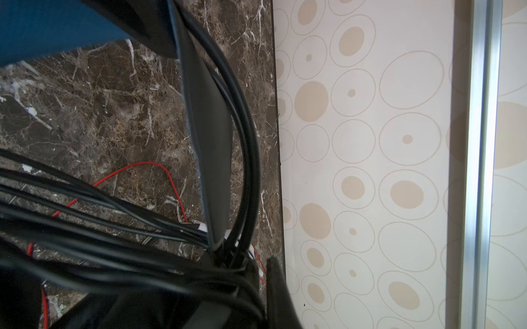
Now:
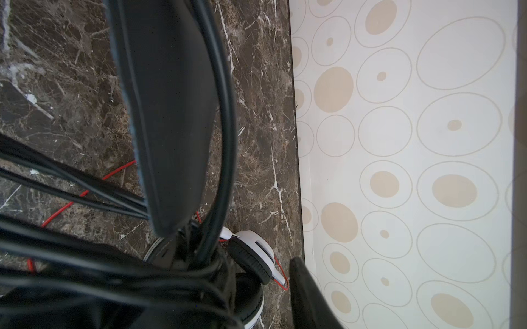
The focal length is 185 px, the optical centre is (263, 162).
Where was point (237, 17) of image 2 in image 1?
[224, 33]
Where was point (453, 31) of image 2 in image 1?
[407, 60]
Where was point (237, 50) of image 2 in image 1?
hidden
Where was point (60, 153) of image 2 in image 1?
[58, 160]
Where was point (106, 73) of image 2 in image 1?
[101, 87]
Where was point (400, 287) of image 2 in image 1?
[365, 277]
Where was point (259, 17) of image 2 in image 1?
[245, 33]
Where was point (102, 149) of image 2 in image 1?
[96, 156]
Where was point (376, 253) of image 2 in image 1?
[346, 248]
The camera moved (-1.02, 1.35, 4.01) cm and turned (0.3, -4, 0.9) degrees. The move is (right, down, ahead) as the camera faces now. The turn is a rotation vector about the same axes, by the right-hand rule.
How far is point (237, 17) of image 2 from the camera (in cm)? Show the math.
In image 1: (224, 33)
Lens distortion: small, but non-square pixels can throw off triangulation
Depth ≈ 38.7 cm
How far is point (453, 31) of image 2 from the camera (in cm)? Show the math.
In image 1: (407, 60)
Lens distortion: small, but non-square pixels can throw off triangulation
Depth ≈ 31.8 cm
